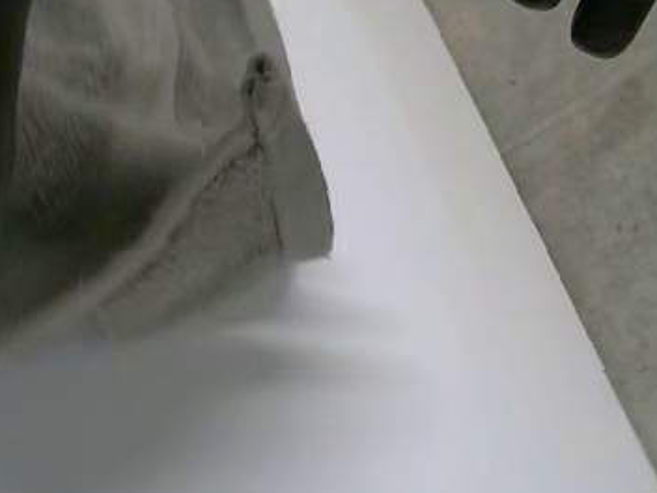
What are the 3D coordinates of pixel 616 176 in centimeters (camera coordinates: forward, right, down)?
(56.2, 22.0, -5.4)

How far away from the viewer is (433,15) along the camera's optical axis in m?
0.697

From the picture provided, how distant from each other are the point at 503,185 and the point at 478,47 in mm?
151

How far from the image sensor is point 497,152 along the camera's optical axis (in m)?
0.620

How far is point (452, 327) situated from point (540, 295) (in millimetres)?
146

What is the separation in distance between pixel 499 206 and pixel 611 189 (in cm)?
9.0

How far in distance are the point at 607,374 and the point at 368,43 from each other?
29.4 cm

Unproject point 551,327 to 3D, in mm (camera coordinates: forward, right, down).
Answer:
(505, 151, 55)

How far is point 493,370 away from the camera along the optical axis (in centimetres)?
41.2

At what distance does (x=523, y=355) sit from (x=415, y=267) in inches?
3.97

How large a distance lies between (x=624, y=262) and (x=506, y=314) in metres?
0.142

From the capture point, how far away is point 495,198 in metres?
0.554

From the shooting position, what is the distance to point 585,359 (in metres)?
0.524

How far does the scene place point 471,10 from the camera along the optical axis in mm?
672

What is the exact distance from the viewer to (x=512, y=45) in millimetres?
640

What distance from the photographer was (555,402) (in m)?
0.450

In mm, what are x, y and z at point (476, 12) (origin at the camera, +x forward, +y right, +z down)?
(669, 136, -215)

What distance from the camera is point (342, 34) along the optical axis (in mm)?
490
